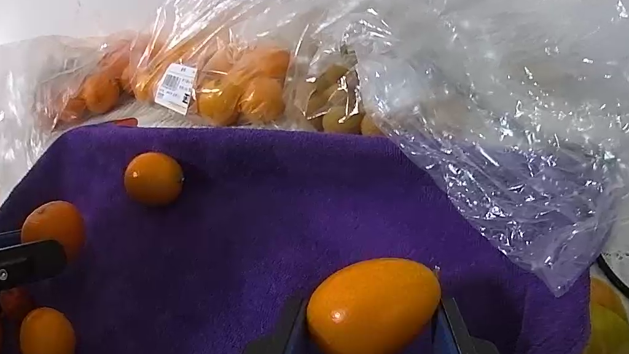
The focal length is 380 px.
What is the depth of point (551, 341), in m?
0.104
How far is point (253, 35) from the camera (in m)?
0.263
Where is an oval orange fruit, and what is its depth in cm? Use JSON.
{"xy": [371, 308], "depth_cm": 10.2}
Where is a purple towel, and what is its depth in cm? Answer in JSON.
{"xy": [164, 297], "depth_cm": 15.8}
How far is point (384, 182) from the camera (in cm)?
17.9
